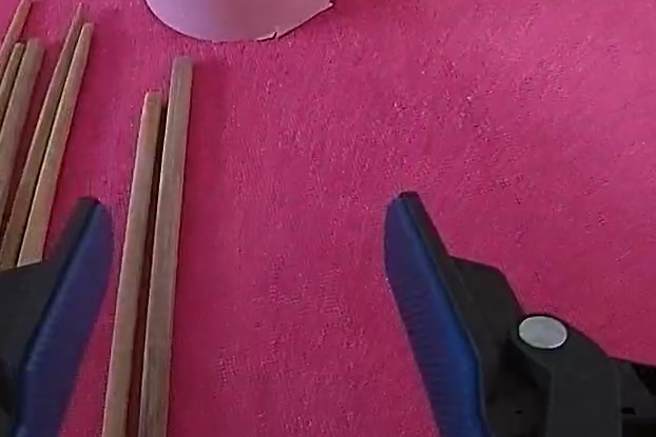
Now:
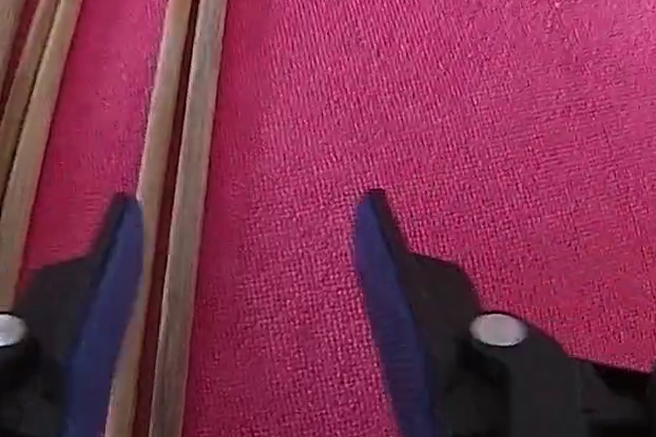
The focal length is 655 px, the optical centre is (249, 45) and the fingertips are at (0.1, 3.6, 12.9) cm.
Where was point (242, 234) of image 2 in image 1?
[207, 315]
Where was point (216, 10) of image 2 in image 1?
[179, 131]
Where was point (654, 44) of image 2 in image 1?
[559, 121]
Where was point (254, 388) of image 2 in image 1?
[225, 434]
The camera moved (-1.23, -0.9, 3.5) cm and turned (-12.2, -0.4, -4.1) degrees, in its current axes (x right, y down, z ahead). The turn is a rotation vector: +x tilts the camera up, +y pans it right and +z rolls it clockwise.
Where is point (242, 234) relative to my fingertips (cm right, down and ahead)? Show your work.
Same point in image 1: (207, 315)
Lens distortion: too large to triangulate
Estimated depth: about 14.4 cm
Right of the camera: about -0.2 cm
Down from the camera: about 4.3 cm
From the fingertips = (right, down, depth) - fingertips = (-0.2, 4.3, 14.4) - (0.1, 3.6, 12.9) = (-0.3, 0.7, 1.5) cm
Between the fingers? maybe
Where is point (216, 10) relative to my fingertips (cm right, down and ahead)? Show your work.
Same point in image 1: (179, 131)
Lens distortion: small
Without the rotation = (179, 131) rotated by (12.2, 0.4, 4.1) degrees = (183, -14)
Parallax in x = 183 - 216 = -33 px
Pixels from centre = 183 - 249 = -66 px
Depth = (focal length * move right - pixels from centre * move ahead) / parallax = (655 * (-1.23) - (-66) * 3.5) / (-33) = (-805.65 - (-231)) / (-33) = -574.65 / (-33) = 17.4 cm
Right of the camera = (x - centre x) * depth / focal length = (216 - 249) * 17.4 / 655 = -0.9 cm
Down from the camera = (y - centre y) * depth / focal length = (10 - 45) * 17.4 / 655 = -0.9 cm
From the fingertips = (right, down, depth) - fingertips = (-0.9, -0.9, 17.4) - (0.1, 3.6, 12.9) = (-1.0, -4.5, 4.5) cm
Between the fingers? no
